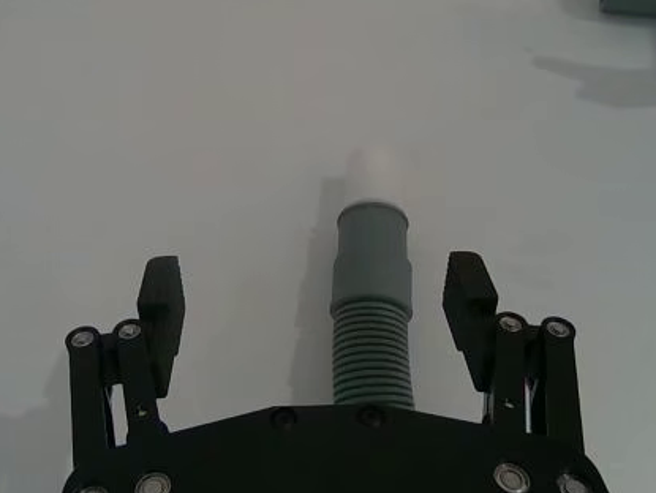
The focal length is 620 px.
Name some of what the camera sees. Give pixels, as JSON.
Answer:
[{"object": "grey collar", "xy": [372, 252]}]

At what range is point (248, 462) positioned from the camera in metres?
0.11

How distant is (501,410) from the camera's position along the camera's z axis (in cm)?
13.5

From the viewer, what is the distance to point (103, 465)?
4.37 inches

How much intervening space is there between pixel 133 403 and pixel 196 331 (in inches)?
3.98

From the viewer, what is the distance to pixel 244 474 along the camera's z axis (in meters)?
0.11

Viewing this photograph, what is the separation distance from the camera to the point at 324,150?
27.7 cm

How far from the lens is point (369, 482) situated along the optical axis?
4.27 inches

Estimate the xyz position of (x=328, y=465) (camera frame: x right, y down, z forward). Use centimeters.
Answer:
(0.0, 3.8, 11.1)

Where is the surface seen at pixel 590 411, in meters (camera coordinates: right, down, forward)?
(0.087, 0.054, 0.215)

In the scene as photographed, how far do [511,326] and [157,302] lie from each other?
3.46 inches

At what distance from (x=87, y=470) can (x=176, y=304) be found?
0.194 ft

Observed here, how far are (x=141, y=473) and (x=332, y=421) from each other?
1.40 inches

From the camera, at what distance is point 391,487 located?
0.11 m

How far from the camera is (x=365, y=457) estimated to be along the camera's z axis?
113 millimetres
